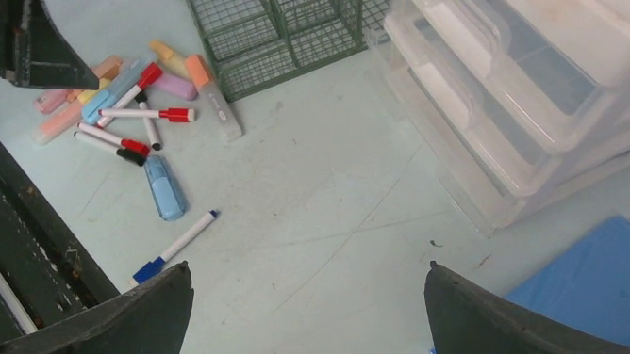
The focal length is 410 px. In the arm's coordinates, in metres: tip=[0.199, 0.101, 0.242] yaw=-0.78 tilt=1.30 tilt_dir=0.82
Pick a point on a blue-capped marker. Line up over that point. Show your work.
Blue-capped marker: pixel (176, 245)
Where the gripper would land: (341, 348)
Offset right in the image: about -0.165 m
Offset up in the image: about 0.104 m
Image right, in the arm's axes = (cos(yaw), sin(yaw)) = (cos(-0.78), sin(-0.78)) = (0.711, -0.703)
Image up, in the arm's axes = (-sin(yaw), cos(yaw)) = (0.703, 0.711)
Move = offset right * image right + offset up * image up = -0.165 * (0.711, -0.703) + 0.104 * (0.703, 0.711) = (-0.044, 0.190) m
New position = tip + move = (0.199, 0.101) + (-0.044, 0.190) = (0.155, 0.291) m
Distance to move = sqrt((-0.044)^2 + 0.190^2) = 0.195 m
Lined up to begin with (within 0.02 m)? 0.195 >= 0.02, so no
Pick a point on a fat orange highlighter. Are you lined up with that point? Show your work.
Fat orange highlighter: pixel (195, 65)
Where the gripper would land: (341, 348)
Offset right in the image: about -0.157 m
Offset up in the image: about 0.316 m
Image right, in the arm's axes = (cos(yaw), sin(yaw)) = (cos(-0.78), sin(-0.78)) = (0.711, -0.703)
Image up, in the arm's axes = (-sin(yaw), cos(yaw)) = (0.703, 0.711)
Move = offset right * image right + offset up * image up = -0.157 * (0.711, -0.703) + 0.316 * (0.703, 0.711) = (0.111, 0.335) m
New position = tip + move = (0.199, 0.101) + (0.111, 0.335) = (0.310, 0.436) m
Distance to move = sqrt(0.111^2 + 0.335^2) = 0.353 m
Lined up (within 0.02 m)? 0.353 >= 0.02, so no
